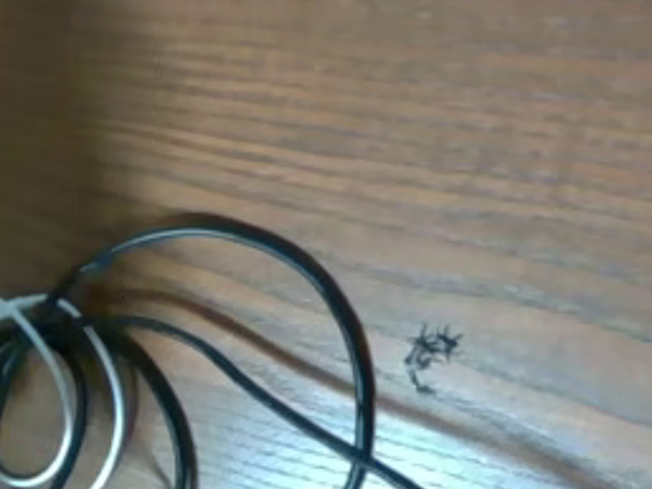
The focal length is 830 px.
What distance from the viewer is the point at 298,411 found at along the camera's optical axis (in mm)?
295

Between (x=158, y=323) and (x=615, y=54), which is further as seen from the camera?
(x=158, y=323)

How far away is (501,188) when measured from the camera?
0.876 ft

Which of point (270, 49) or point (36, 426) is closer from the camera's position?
point (270, 49)

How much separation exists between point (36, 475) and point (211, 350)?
10.8 cm

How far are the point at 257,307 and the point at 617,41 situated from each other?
0.471 feet

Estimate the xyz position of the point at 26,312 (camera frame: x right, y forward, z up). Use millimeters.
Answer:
(-126, 332, -29)

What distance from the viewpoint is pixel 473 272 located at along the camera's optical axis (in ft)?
0.890

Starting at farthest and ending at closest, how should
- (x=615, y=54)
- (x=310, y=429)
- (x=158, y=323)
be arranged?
(x=158, y=323) > (x=310, y=429) > (x=615, y=54)

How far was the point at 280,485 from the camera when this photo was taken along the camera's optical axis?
0.299m

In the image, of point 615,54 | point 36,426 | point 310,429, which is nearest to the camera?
point 615,54

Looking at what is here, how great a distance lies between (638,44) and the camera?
0.252 m

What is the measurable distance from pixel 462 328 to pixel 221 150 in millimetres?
106

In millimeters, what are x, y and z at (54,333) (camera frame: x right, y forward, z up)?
(-113, 331, -37)

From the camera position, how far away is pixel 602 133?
0.256m

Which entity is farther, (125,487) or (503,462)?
(125,487)

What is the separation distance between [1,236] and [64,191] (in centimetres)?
4.0

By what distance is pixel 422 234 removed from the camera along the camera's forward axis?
0.277 meters

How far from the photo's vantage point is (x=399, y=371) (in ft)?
0.923

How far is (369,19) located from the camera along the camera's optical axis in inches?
11.01

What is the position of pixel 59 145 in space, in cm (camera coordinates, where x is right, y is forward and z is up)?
(-10.9, 32.7, 4.0)

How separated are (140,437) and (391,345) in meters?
0.112

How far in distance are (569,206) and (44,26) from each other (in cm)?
21.3
